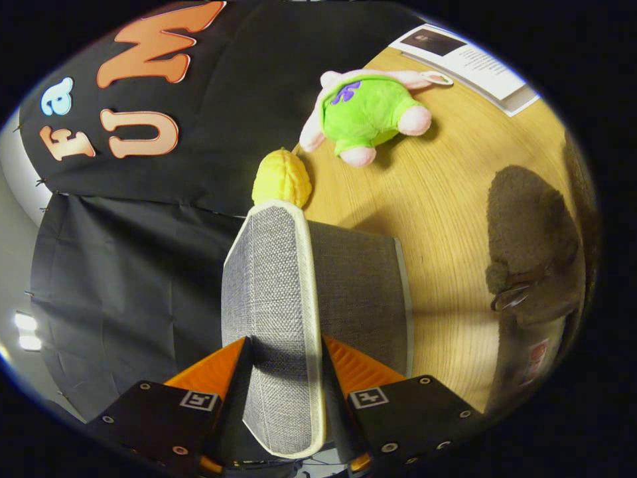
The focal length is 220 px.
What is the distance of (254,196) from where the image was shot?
45.5cm

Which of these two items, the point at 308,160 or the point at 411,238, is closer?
the point at 411,238

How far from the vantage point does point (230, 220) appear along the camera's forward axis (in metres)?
1.037

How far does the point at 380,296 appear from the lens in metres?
0.197

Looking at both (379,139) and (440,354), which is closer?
(440,354)

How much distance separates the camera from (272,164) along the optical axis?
1.388ft

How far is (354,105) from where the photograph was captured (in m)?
0.200

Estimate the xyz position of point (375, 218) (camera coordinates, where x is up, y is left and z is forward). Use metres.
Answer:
(0.033, -0.082, 0.303)

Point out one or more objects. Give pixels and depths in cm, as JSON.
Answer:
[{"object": "wooden table", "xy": [451, 219], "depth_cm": 20.4}]

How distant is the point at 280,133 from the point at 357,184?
43.0 centimetres

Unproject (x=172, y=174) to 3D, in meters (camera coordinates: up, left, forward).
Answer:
(0.328, 0.602, 0.736)

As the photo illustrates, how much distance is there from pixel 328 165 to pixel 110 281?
44.70 inches

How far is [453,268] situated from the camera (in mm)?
194

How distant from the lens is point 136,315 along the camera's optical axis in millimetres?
690

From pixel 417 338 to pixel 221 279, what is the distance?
928 mm

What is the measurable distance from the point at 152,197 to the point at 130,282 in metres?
0.513

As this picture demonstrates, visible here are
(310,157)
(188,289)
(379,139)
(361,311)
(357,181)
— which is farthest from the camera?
(188,289)

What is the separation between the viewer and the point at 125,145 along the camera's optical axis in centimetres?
50.0
